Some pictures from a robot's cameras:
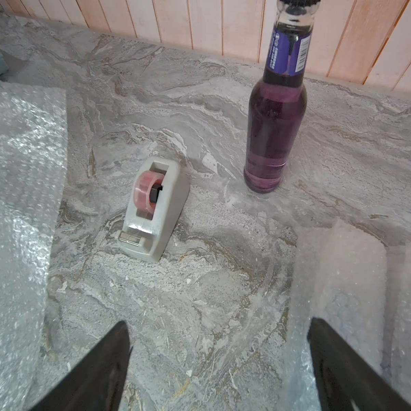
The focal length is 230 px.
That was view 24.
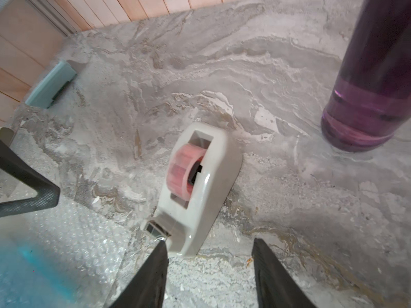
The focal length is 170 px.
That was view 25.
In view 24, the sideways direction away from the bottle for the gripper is left.
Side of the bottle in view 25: right.
